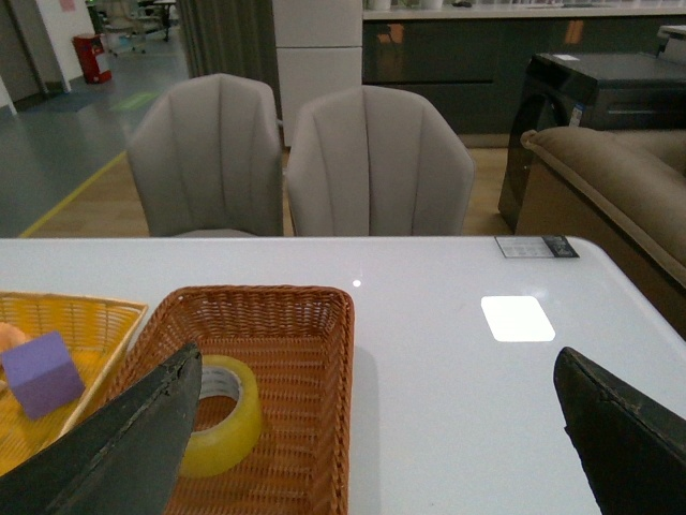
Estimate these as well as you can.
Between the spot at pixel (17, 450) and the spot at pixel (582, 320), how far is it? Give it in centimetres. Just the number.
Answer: 73.5
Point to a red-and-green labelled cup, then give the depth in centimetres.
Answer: Red-and-green labelled cup not visible.
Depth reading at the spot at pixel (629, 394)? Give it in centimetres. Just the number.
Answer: 8.0
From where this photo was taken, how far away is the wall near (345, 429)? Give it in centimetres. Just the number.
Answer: 38.0
